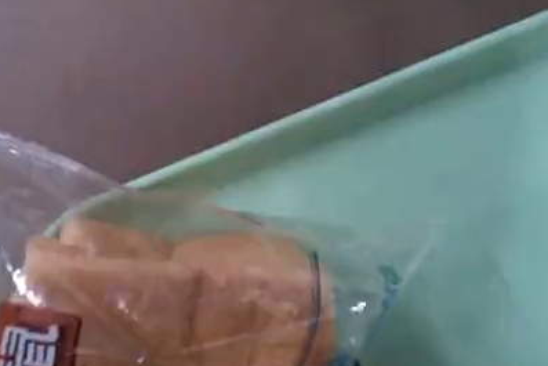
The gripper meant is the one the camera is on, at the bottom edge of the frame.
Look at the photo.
> How far is the bread pack near (x=167, y=355) from where the picture was taken? A rough figure will do.
5 in
